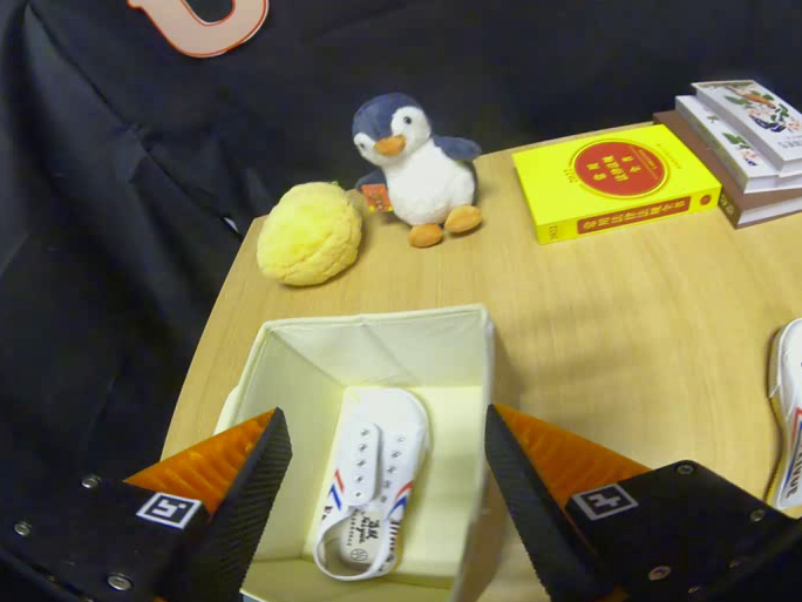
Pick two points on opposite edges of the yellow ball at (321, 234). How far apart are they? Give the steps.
Real size ~ 14.2 cm
Opposite edges: (260, 234), (361, 234)
Size in the image = 361 - 260 = 101 px
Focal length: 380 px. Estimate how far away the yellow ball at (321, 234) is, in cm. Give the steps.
Distance from the camera = focal length * real size / size in the image = 380 * 14.2 / 101 = 53.4 cm
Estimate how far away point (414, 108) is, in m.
0.451
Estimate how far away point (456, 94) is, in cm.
65.1
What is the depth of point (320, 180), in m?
0.898
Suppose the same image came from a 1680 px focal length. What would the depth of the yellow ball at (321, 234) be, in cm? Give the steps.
Distance from the camera = focal length * real size / size in the image = 1680 * 14.2 / 101 = 236.2 cm
